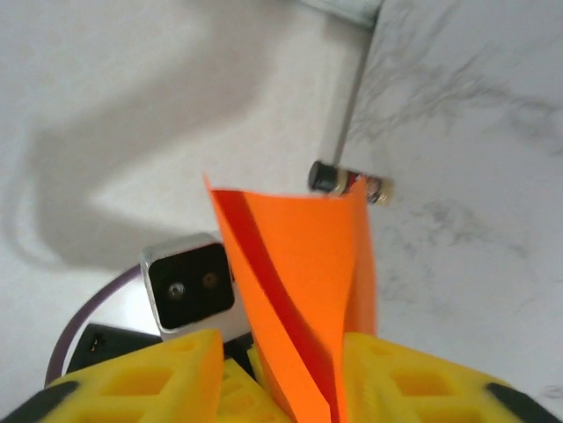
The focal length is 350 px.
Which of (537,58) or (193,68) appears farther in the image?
(193,68)

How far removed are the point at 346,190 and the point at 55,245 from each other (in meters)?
0.525

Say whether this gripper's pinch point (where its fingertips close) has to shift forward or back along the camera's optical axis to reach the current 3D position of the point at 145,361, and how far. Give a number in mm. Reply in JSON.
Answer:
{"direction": "back", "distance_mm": 21}

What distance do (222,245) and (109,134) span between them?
53.1 cm

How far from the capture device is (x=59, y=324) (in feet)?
2.099

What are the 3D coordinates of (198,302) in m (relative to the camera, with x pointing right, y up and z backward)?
(-0.043, -0.046, -0.181)

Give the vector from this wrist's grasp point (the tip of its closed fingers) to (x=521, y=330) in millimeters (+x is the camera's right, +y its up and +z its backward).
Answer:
(173, -48, -155)

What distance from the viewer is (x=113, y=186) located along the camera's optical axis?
0.627 m

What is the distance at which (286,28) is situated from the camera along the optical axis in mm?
657

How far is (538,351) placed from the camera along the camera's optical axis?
0.233m

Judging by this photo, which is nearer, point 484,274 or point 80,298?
point 484,274

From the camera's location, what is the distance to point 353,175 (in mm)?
442

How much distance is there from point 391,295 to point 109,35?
24.02 inches

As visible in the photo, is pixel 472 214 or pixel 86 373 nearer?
pixel 86 373

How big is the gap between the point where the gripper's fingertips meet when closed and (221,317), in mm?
102

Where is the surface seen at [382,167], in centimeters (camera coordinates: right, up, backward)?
(14.3, 6.6, -49.0)

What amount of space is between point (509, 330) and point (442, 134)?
0.214 metres

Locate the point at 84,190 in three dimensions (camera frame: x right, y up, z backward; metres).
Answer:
(-0.351, 0.042, -0.615)

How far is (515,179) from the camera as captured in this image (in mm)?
279

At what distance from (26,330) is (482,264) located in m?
0.736

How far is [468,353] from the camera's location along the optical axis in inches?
11.25

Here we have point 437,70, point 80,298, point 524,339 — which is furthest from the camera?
point 80,298

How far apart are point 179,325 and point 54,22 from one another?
2.048ft

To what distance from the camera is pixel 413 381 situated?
71 millimetres

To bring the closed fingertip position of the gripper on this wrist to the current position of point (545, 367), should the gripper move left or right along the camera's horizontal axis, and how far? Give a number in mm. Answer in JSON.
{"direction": "right", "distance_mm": 175}

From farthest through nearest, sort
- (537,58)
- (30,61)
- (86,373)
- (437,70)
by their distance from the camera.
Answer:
(30,61) → (437,70) → (537,58) → (86,373)

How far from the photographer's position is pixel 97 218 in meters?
0.628
